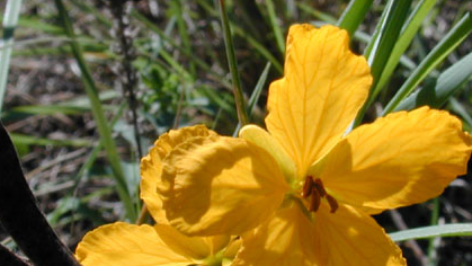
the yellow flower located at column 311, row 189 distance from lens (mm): 122
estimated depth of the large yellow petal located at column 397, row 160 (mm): 118
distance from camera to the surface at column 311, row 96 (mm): 121
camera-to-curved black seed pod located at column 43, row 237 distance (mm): 104
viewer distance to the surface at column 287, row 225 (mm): 123
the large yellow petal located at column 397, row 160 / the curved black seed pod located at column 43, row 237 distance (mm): 38
